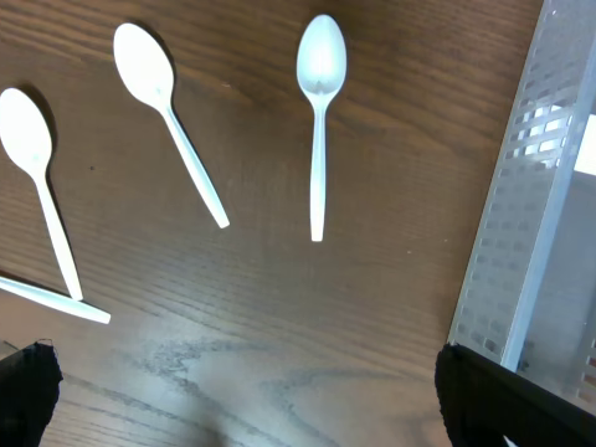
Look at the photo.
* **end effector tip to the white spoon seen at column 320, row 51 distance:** 26.9 cm
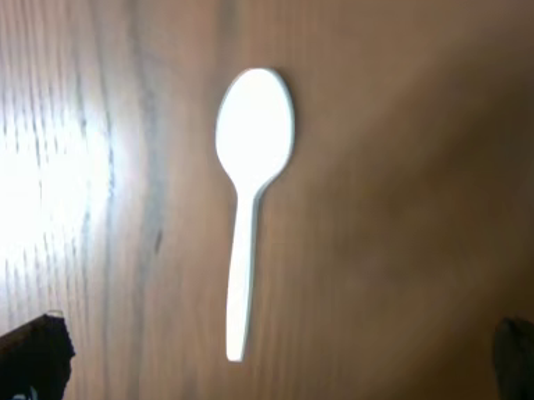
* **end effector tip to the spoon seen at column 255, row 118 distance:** 16.7 cm
